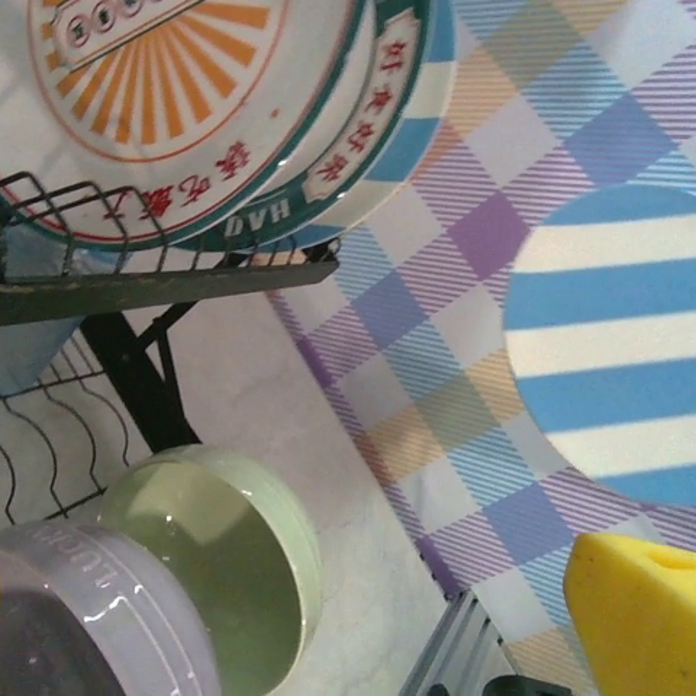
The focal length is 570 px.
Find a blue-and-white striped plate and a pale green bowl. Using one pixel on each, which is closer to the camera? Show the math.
Blue-and-white striped plate: at (625, 305), depth ≈ 35.1 cm
Pale green bowl: at (222, 522), depth ≈ 39.1 cm
Comparison: 35.1 < 39.1
Closer to the camera: blue-and-white striped plate
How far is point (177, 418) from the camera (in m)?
0.449
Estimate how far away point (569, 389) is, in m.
0.339
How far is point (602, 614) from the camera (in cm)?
8.4
